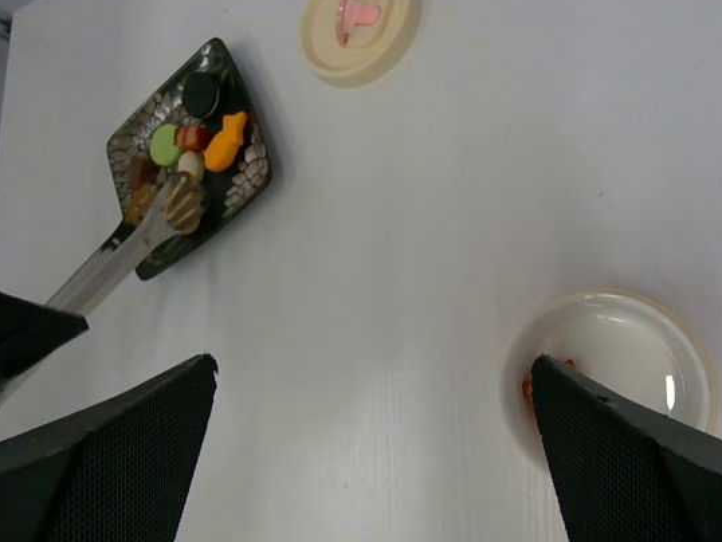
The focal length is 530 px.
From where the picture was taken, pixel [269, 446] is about 45.2 cm away.
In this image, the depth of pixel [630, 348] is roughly 31.3 cm.
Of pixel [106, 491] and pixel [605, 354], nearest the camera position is pixel [106, 491].
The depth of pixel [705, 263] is 30.8 cm.
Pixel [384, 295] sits 41.8 cm from the camera.
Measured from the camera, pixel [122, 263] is 47.2 cm away.
